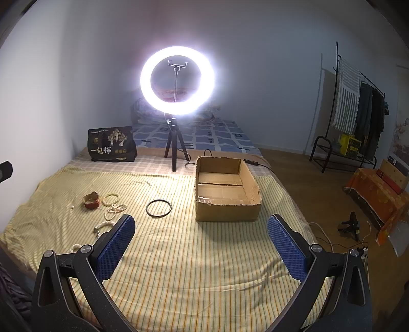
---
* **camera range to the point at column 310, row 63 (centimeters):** 131.4
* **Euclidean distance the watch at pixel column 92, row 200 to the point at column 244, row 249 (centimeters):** 44.6
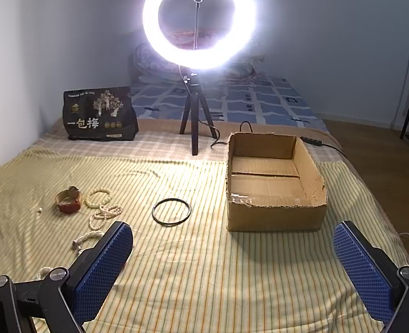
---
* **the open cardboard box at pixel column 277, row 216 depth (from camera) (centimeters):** 34.9
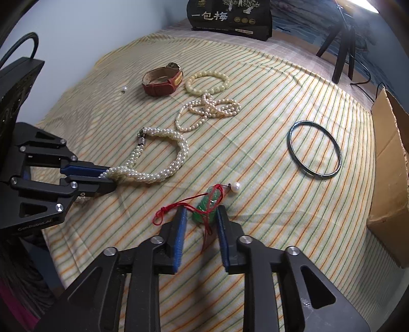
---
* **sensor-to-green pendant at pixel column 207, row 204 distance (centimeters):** 11.9
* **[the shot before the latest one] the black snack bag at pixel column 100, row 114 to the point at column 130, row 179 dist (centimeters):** 26.2
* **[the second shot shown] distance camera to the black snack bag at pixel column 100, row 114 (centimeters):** 63.9
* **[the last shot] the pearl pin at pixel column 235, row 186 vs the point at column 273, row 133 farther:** point at column 273, row 133
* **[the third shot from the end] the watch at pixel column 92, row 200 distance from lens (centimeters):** 39.2
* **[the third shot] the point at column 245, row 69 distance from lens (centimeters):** 19.8
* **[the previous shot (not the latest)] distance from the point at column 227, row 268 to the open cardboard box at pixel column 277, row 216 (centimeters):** 10.9
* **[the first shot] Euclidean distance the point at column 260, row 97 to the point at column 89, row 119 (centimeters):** 172.7
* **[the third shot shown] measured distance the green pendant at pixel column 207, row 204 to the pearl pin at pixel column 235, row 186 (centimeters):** 2.6
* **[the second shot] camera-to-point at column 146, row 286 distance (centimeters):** 29.5
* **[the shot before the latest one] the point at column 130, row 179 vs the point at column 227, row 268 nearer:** point at column 227, row 268
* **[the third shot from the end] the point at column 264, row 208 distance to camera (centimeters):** 43.0
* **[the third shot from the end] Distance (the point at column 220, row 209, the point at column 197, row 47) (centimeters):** 178.4
